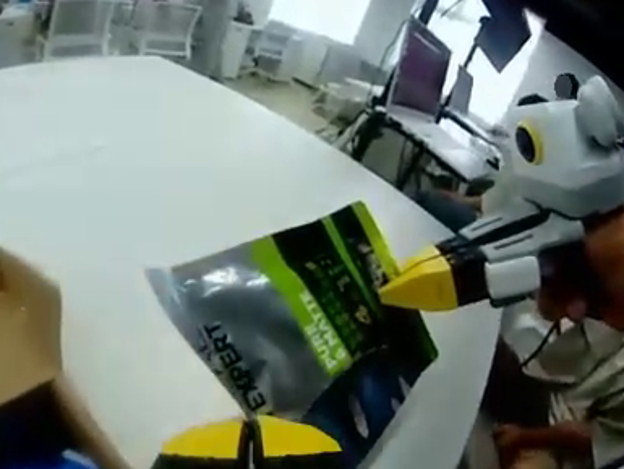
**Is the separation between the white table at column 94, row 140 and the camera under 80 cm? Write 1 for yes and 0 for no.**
1

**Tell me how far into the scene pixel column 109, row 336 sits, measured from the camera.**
21.5 cm

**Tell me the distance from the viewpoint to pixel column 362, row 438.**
14.5 cm

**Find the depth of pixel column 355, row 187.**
61.0 cm

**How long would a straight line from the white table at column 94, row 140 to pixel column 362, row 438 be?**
49.8 cm

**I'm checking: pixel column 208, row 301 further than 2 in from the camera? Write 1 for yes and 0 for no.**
1

